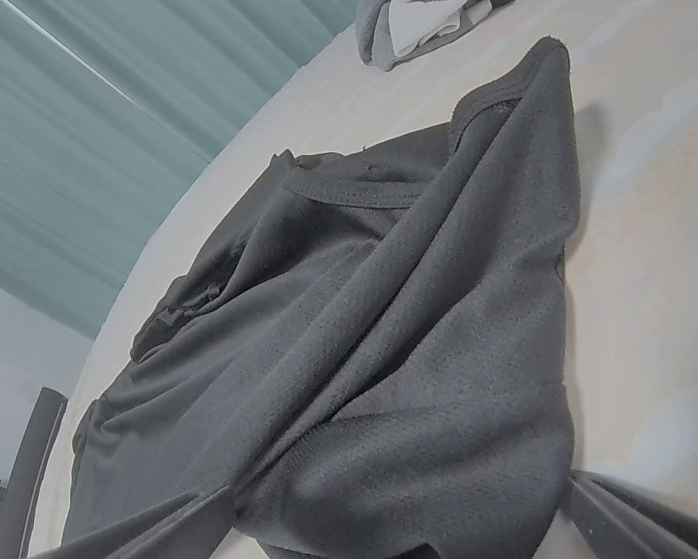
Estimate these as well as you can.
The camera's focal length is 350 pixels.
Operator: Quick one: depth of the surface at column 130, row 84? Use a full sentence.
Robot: The surface at column 130, row 84 sits 1312 mm from the camera.
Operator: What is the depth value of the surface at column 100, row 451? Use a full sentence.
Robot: Measured from the camera, the surface at column 100, row 451 is 323 mm away.
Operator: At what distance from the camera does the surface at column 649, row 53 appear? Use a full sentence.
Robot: The distance between the camera and the surface at column 649, row 53 comes out to 111 mm.
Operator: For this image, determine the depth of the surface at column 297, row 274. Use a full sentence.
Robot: In camera coordinates, the surface at column 297, row 274 has a depth of 197 mm.
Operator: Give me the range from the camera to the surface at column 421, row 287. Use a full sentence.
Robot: As far as I can tell, the surface at column 421, row 287 is 105 mm from the camera.
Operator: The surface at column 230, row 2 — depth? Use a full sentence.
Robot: The camera sees the surface at column 230, row 2 at a depth of 1173 mm.
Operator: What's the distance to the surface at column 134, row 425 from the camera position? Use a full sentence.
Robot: From where the picture was taken, the surface at column 134, row 425 is about 274 mm away.
